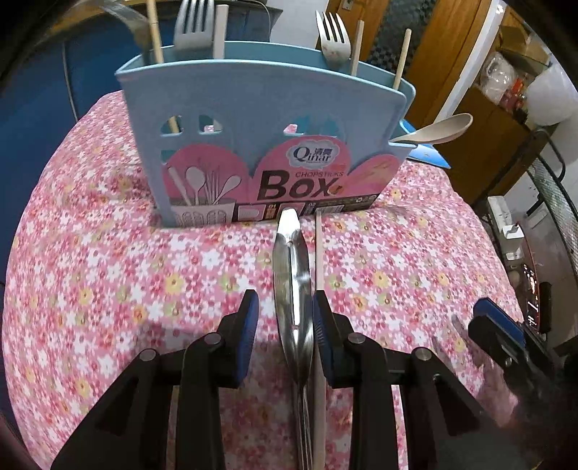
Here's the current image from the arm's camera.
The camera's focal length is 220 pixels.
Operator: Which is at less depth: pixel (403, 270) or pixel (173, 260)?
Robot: pixel (173, 260)
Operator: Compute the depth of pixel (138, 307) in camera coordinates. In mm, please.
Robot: 106 mm
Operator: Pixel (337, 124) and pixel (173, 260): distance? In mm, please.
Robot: 124 mm
